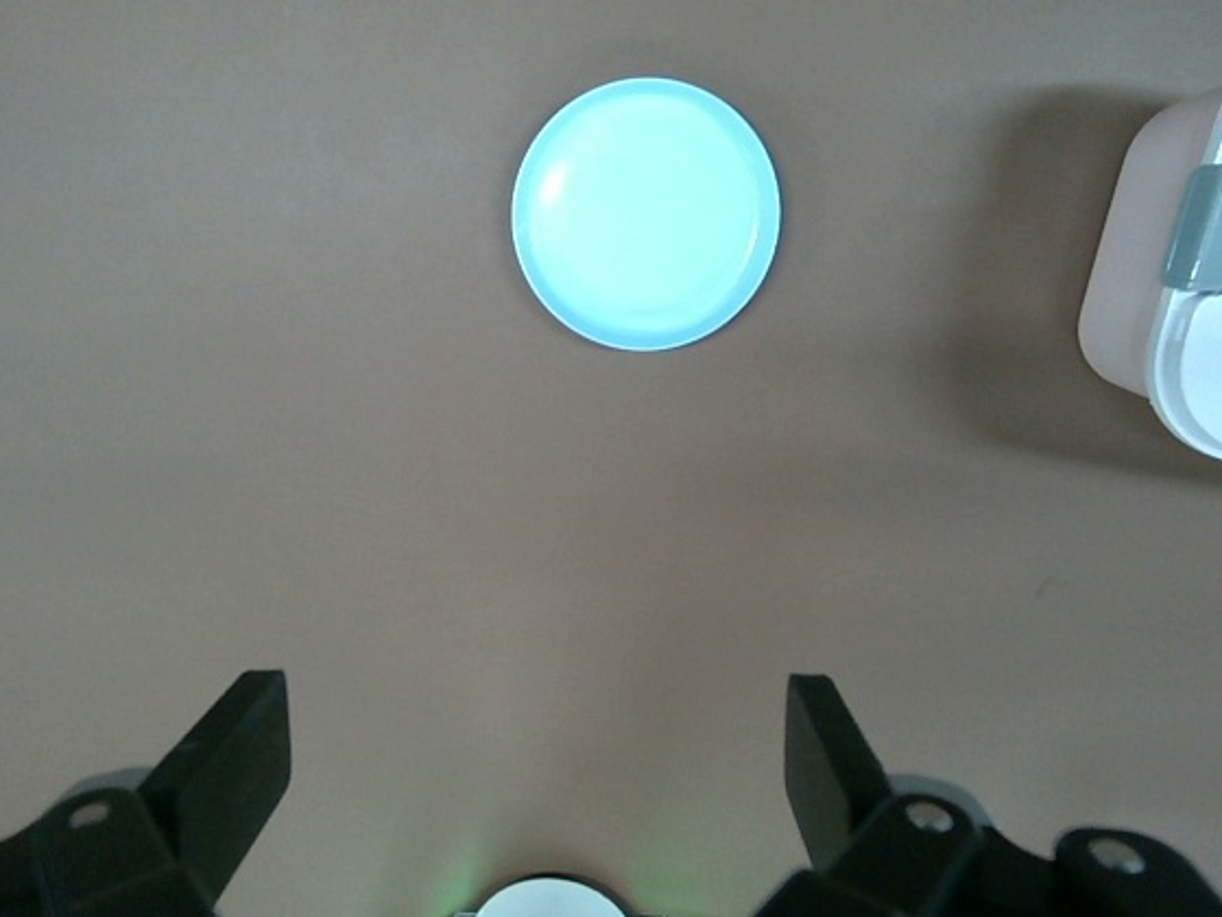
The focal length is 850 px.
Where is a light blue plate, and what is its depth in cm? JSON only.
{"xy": [649, 201], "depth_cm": 59.6}
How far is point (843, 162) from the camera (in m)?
0.591
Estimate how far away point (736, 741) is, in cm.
68.3
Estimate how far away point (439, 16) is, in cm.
58.5
